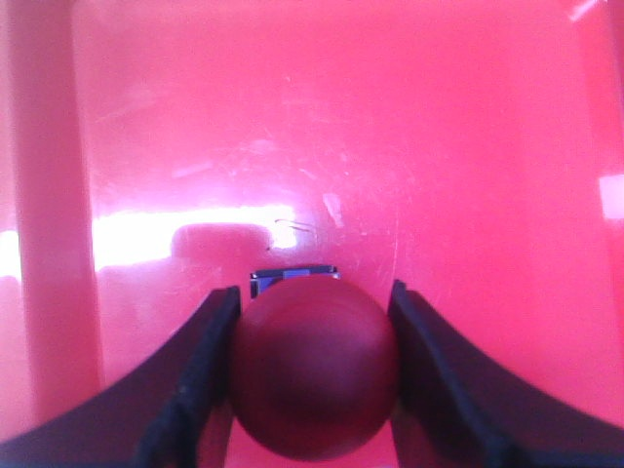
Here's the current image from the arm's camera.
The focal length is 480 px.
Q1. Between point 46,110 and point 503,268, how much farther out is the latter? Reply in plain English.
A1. Looks like 3.1 cm.

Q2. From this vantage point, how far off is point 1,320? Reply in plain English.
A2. The depth is 14.8 cm.

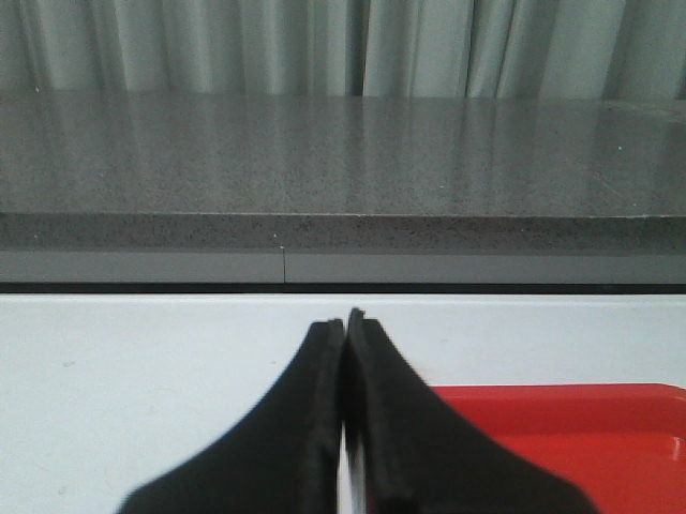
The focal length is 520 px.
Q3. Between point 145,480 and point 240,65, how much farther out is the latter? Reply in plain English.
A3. Looks like 76.4 cm.

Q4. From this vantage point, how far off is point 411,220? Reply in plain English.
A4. The depth is 54.4 cm.

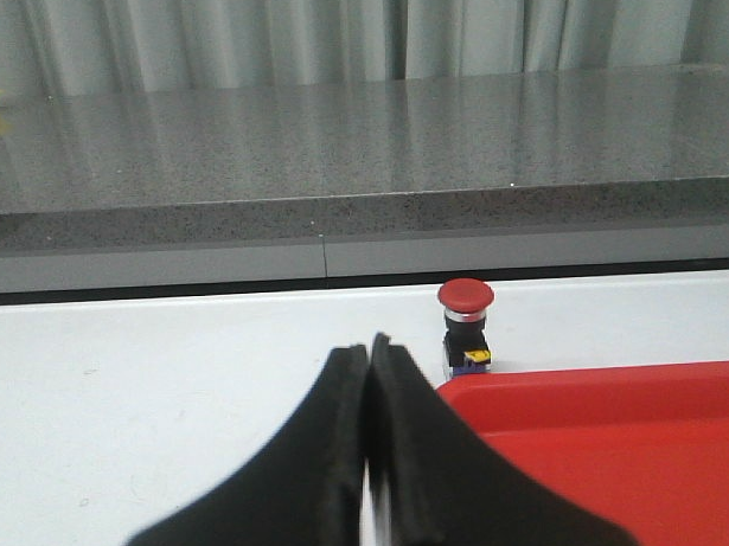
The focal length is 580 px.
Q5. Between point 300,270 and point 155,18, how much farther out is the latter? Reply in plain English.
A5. Looks like 46.9 cm.

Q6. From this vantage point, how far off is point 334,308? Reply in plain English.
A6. The depth is 53.9 cm.

